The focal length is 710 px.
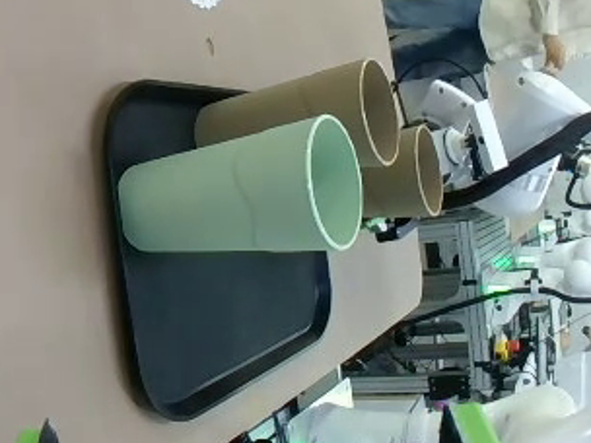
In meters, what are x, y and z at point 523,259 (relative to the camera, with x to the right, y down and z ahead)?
(0.951, 0.165, 2.814)

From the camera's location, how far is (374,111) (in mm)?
575

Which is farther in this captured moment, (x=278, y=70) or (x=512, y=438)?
(x=512, y=438)

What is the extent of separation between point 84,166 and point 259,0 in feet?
1.132

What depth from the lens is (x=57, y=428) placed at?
16.47 inches

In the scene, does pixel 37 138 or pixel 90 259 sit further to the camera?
pixel 90 259

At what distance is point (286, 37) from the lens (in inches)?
30.60

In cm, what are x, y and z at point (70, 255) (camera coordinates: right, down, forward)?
(-14.8, 2.4, 44.9)

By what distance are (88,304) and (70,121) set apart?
0.126 meters

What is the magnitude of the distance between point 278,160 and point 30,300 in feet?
0.582

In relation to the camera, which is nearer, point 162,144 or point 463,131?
point 162,144

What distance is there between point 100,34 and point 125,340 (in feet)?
0.745

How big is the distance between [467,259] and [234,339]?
2088mm

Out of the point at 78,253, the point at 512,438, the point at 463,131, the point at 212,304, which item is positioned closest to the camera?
the point at 78,253

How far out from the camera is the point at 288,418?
100.5 cm

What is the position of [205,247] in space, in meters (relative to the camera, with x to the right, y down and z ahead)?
(-0.061, 0.018, 0.475)

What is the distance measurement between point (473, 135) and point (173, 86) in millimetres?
352

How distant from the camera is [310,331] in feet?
2.439

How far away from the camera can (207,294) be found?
0.582 meters

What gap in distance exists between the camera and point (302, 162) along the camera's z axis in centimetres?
41.3

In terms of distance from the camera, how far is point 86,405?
0.447 m

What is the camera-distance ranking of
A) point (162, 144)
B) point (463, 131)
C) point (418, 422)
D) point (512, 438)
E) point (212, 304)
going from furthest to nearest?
point (418, 422)
point (512, 438)
point (463, 131)
point (212, 304)
point (162, 144)

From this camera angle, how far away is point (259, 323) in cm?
65.8
